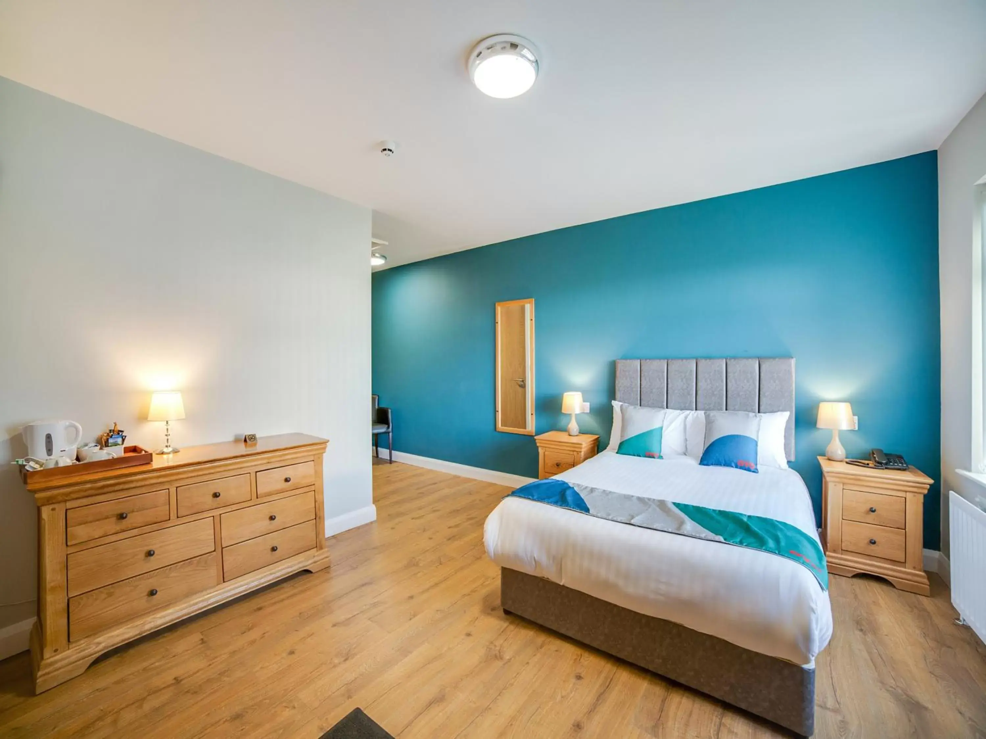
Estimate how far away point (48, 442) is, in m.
1.888
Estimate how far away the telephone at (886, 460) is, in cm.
259.2
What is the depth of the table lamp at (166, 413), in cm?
226.8
